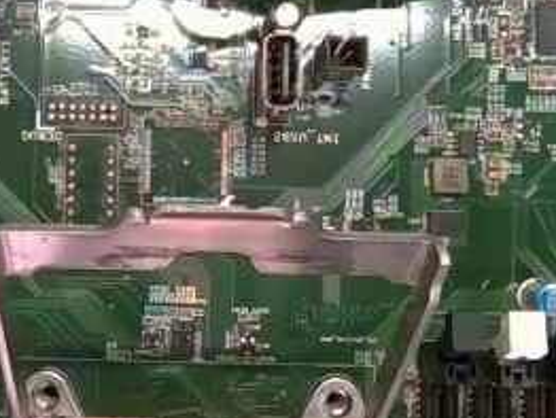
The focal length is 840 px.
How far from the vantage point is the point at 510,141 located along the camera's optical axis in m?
0.17

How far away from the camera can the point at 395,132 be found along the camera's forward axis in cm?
17.2

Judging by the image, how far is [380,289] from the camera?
0.552ft

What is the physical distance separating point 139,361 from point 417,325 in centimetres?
5.5

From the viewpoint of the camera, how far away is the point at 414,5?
0.17 meters

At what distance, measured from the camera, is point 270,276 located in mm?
165

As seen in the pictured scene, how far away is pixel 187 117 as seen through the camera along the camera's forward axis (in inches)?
6.53

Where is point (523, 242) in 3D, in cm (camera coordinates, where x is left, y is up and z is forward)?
(-4.7, -0.7, 17.3)

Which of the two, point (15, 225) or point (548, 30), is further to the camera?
point (548, 30)

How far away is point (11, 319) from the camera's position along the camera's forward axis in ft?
0.51

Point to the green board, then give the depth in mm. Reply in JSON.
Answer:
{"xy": [109, 15], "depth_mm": 165}

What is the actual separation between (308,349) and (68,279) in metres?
0.05

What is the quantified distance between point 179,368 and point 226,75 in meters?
0.06

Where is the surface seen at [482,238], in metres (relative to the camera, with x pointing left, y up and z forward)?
(-0.039, -0.006, 0.172)

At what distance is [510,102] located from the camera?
0.576ft

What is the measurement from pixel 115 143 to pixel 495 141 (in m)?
0.07
